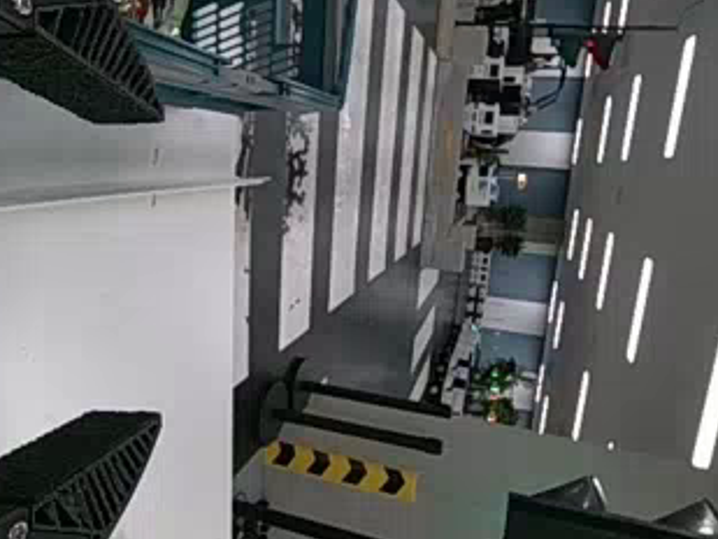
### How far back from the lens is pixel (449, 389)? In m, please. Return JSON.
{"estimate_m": 9.65}

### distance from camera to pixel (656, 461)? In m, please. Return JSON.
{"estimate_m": 2.75}

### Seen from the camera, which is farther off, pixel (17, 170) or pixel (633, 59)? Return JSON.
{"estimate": "pixel (633, 59)"}

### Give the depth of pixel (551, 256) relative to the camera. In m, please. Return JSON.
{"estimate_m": 14.27}

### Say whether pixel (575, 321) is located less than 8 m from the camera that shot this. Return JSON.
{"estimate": false}

